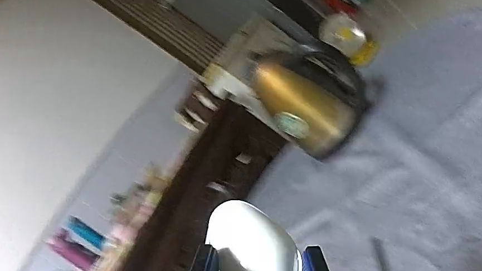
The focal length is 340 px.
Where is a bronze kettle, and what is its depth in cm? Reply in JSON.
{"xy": [310, 90], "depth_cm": 59.0}
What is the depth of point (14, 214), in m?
1.44
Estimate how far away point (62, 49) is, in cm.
211.5
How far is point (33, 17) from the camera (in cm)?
207.4
